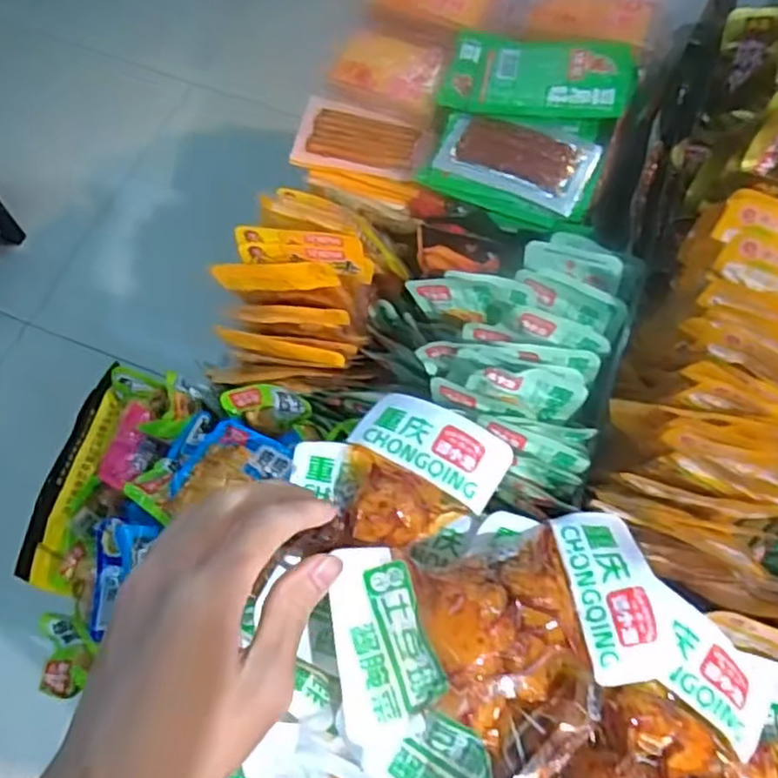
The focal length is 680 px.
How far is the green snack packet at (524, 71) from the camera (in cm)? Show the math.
Opposite edges: (443, 72), (636, 82)
True size ≈ 14.9 cm
Size in the image = √((636 - 443)² + (82 - 72)²) = 193 px
Depth = focal length · true size / size in the image = 680 · 14.9 / 193 = 52.5 cm
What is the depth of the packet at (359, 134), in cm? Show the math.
Opposite edges: (298, 127), (423, 159)
True size ≈ 10.9 cm
Size in the image = √((423 - 298)² + (159 - 127)²) = 129 px
Depth = focal length · true size / size in the image = 680 · 10.9 / 129 = 57.5 cm
